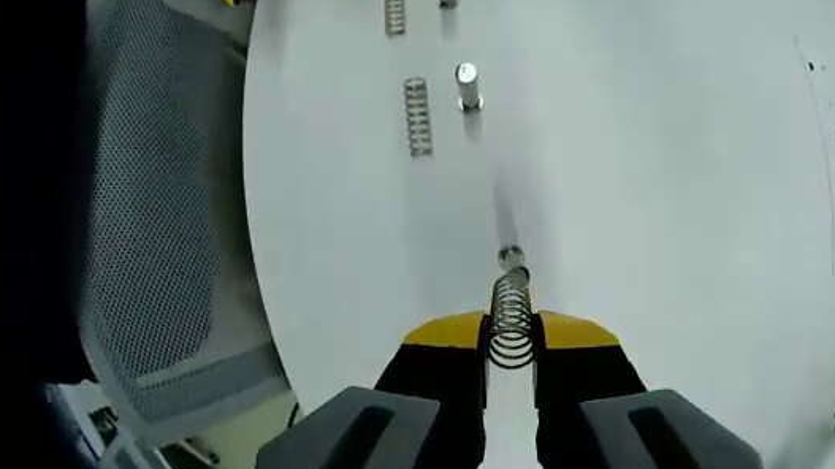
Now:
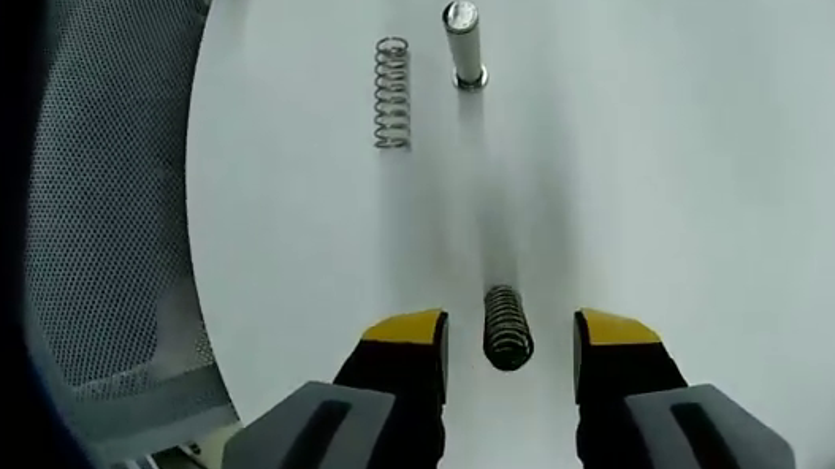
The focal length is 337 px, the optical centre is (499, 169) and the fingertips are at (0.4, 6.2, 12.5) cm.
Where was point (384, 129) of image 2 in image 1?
[411, 148]
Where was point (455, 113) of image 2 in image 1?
[462, 132]
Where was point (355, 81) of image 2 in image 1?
[383, 110]
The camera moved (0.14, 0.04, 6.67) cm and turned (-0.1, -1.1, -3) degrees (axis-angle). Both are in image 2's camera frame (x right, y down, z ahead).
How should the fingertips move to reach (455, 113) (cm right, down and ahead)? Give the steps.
Same point in image 1: (462, 132)
Lens distortion: small
Corrected for the turn = (462, 132) rotated by (0.1, 1.1, 3) degrees = (471, 130)
Disparity in y = 130 - 113 = 17 px
Pixels from centre = 130 - 169 = -39 px
Depth = (focal length · move down - pixels from centre · move ahead) / disparity = (337 · 0.04 - (-39) · 6.67) / 17 = (13.48 - (-260.13)) / 17 = 273.61 / 17 = 16.1 cm
Right of the camera = (x - centre x) · depth / focal length = (455 - 499) · 16.1 / 337 = -2.1 cm
Down from the camera = (y - centre y) · depth / focal length = (113 - 169) · 16.1 / 337 = -2.7 cm
From the fingertips = (right, down, depth) - fingertips = (-2.1, -2.7, 16.1) - (0.4, 6.2, 12.5) = (-2.5, -8.9, 3.6) cm
Between the fingers? no
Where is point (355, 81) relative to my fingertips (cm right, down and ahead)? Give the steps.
Same point in image 1: (383, 110)
Lens distortion: too large to triangulate
Estimated depth ≈ 15.5 cm
Right of the camera ≈ -7.3 cm
Down from the camera ≈ -4.4 cm
From the fingertips = (right, down, depth) - fingertips = (-7.3, -4.4, 15.5) - (0.4, 6.2, 12.5) = (-7.7, -10.6, 3.0) cm
Between the fingers? no
